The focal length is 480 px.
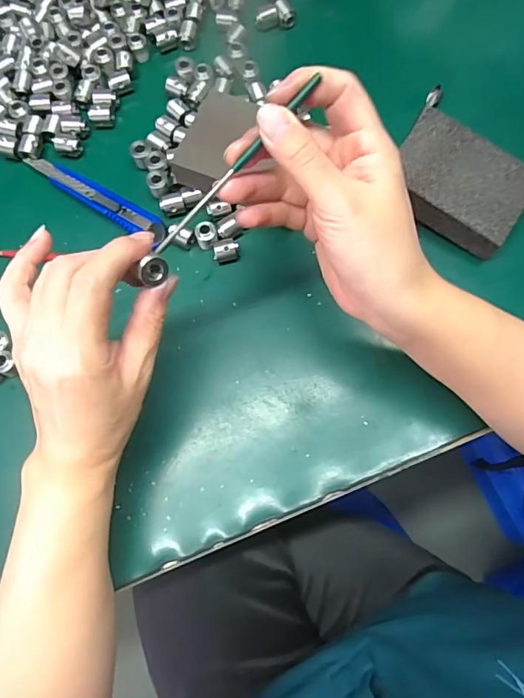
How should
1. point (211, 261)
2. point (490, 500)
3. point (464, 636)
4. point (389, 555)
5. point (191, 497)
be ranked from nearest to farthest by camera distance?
point (464, 636), point (191, 497), point (211, 261), point (389, 555), point (490, 500)

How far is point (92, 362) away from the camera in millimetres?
222

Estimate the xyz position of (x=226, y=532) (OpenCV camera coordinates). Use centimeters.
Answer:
(-2.3, 11.9, 31.3)

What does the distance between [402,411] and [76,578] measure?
8.83 inches

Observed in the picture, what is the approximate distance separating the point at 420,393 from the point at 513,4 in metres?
0.37

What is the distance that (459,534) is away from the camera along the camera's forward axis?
0.97 m

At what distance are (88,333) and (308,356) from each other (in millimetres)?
167

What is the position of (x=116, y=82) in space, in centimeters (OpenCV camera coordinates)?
(-11.7, -21.5, 38.9)

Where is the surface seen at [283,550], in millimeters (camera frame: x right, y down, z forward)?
(19, 174, 416)

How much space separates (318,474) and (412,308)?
0.14 metres

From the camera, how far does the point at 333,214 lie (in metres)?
0.23

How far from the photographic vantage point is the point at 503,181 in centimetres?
33.8

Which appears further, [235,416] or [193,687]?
[193,687]

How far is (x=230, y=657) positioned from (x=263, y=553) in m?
0.08

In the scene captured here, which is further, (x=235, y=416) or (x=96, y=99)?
(x=96, y=99)

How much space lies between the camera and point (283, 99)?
22.6 cm

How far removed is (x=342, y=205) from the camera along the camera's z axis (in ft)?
0.74

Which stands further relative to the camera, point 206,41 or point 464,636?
point 206,41

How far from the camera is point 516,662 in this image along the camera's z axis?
0.693 ft

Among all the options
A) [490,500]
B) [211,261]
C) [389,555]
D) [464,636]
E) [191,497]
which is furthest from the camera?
[490,500]

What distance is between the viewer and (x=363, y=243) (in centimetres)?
23.2

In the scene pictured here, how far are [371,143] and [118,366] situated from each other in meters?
0.17

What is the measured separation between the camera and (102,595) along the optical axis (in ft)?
0.91
